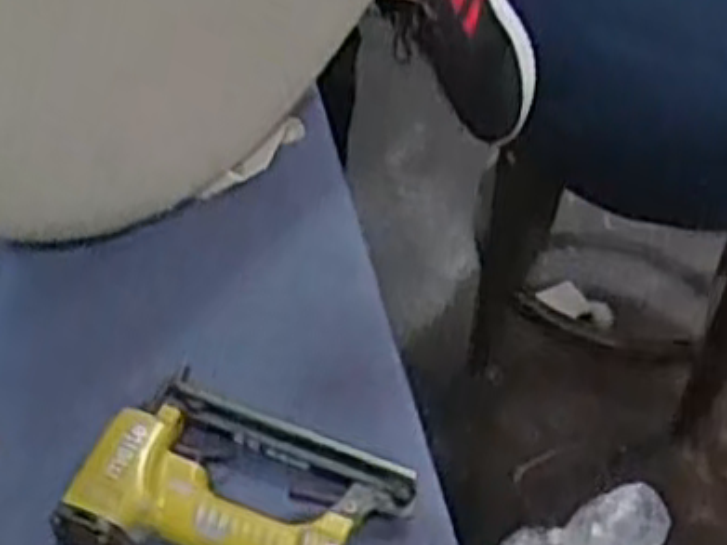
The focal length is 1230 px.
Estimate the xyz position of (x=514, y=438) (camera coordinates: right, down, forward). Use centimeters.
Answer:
(20.9, 23.0, 170.0)

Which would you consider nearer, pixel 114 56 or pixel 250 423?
pixel 250 423

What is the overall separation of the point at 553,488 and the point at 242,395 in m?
1.039

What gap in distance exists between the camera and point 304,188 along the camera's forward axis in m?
0.897

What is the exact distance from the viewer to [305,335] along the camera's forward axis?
82.0 cm

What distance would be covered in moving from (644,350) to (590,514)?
459mm

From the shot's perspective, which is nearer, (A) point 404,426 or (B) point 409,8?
(A) point 404,426

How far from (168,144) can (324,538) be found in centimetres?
37.9

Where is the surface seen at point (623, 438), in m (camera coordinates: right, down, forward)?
(0.356, 0.226, 1.674)

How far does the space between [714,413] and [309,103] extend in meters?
0.905

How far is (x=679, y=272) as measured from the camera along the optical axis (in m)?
1.874

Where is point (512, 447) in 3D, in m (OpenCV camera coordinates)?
(0.208, 0.244, 1.706)

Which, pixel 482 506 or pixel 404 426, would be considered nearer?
pixel 404 426

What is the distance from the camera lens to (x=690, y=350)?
1566mm

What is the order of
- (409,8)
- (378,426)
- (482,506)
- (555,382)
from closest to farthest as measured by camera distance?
(378,426) < (409,8) < (555,382) < (482,506)

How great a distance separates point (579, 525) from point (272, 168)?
46.4 centimetres

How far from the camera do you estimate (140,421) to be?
0.771m

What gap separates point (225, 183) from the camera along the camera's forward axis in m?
0.938

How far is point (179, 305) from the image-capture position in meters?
0.832

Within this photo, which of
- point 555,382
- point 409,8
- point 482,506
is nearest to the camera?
point 409,8

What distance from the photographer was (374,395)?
2.617 ft

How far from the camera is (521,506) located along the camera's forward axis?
1.770 meters

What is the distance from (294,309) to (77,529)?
0.679 feet
